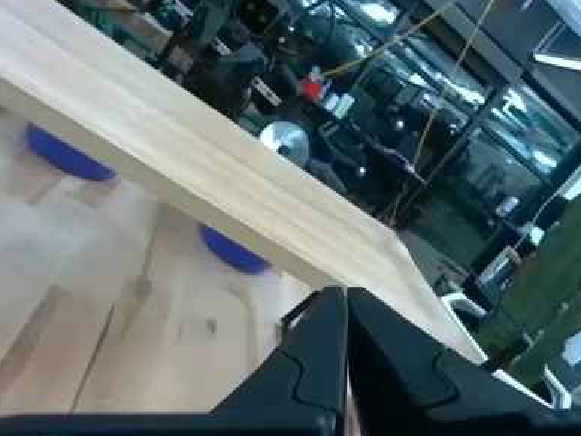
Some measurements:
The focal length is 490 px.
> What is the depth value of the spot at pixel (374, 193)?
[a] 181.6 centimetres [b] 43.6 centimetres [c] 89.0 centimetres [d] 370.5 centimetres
[d]
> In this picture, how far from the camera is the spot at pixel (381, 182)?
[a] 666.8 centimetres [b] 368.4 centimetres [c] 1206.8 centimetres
[b]
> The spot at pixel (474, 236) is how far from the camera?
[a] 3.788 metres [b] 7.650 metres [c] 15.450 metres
[a]
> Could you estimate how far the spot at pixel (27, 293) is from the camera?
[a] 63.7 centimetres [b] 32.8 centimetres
[b]
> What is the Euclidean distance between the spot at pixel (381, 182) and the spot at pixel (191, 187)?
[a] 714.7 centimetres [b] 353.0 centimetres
[b]
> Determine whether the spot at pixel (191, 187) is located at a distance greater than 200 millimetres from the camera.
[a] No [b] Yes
[b]
